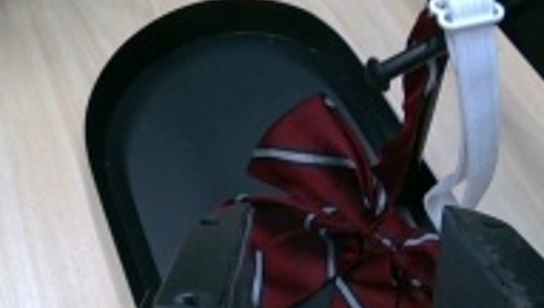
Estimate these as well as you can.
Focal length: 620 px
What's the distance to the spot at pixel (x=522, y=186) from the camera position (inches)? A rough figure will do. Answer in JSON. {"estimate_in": 13}
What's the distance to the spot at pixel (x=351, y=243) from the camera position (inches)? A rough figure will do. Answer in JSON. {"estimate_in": 11}
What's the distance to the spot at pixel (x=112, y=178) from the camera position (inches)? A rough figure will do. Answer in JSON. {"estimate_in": 14}
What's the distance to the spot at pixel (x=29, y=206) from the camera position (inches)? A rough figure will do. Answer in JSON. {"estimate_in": 14}
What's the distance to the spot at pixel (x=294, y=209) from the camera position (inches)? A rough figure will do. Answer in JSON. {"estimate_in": 11}
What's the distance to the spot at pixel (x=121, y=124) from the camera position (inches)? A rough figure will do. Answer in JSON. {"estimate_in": 14}
